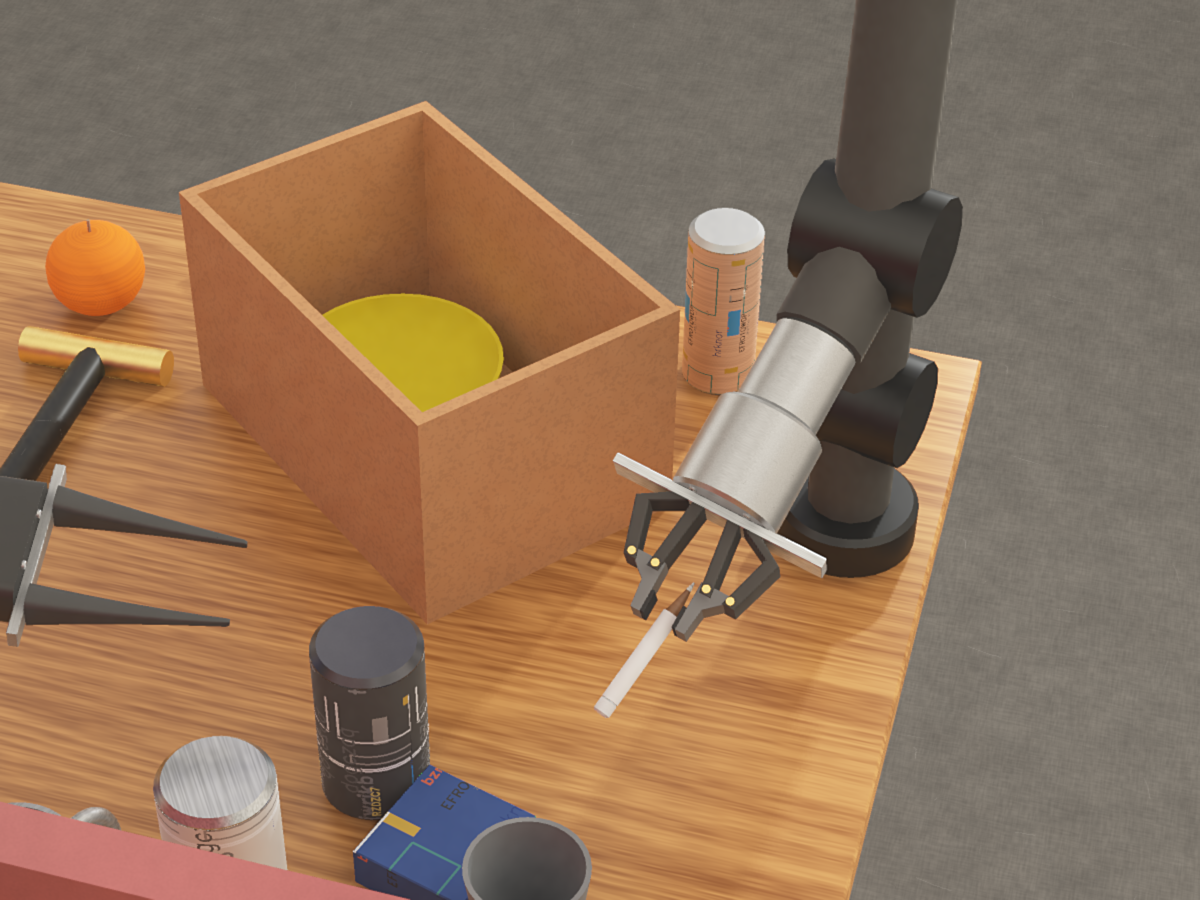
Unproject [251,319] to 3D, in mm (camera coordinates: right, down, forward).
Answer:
(-234, -88, 1566)

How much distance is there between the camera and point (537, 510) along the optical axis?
152.1 centimetres

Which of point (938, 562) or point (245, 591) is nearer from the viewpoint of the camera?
point (245, 591)

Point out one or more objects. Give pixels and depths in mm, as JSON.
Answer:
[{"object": "can", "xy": [221, 800], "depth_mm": 1244}]

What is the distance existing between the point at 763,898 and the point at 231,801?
0.320 meters

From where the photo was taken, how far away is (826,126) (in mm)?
3680

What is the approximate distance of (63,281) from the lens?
1.717 meters

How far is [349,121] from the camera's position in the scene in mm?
3671

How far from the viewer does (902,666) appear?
1496 mm

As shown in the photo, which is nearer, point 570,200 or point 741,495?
point 741,495

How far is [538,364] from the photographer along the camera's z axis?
1.451 m

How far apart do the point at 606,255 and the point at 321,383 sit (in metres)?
0.206

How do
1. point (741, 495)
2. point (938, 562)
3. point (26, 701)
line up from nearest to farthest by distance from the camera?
point (741, 495) → point (26, 701) → point (938, 562)

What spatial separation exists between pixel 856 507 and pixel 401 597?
306 mm

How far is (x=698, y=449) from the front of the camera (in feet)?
4.264

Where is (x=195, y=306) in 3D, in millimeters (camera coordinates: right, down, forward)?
(-286, -101, 1646)

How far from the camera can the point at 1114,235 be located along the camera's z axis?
3469mm

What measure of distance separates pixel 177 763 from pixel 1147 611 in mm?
1845
